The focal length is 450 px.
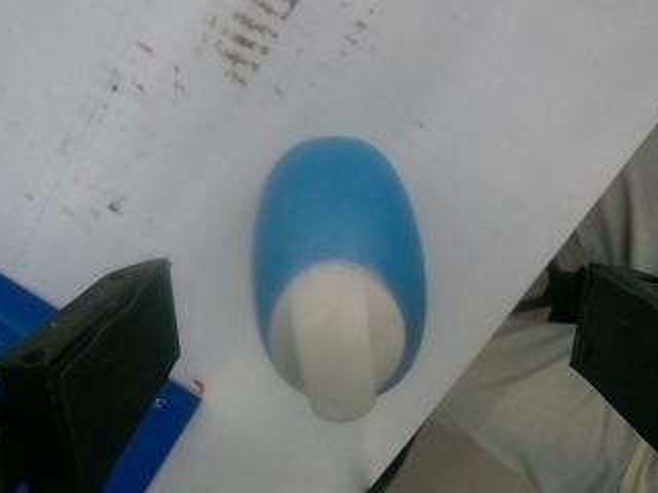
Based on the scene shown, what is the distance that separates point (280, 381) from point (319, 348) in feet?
0.741

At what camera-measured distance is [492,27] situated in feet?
0.868

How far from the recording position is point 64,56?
0.277m

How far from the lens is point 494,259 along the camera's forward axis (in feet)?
0.951

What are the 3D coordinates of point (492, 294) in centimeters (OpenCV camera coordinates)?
(10.8, 3.2, 29.4)

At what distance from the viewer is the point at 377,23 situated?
0.266 meters

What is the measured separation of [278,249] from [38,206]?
0.819 ft

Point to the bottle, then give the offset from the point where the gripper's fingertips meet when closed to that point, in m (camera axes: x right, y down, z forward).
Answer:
(336, 224), offset (-0.008, -0.013, 0.009)

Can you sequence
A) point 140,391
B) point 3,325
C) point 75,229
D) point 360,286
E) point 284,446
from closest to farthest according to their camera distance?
point 140,391, point 360,286, point 3,325, point 75,229, point 284,446

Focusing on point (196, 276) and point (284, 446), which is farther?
point (284, 446)

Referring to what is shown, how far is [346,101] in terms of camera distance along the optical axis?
275 mm

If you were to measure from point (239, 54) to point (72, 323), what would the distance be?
24.0 cm

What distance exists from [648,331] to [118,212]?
29.4cm

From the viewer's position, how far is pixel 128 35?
0.273 metres

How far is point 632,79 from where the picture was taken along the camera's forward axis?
26.7cm

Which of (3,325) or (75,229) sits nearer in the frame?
(3,325)

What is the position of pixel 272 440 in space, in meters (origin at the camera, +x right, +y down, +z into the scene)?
(-0.041, 0.140, 0.321)

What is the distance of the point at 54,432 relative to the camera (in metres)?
0.062
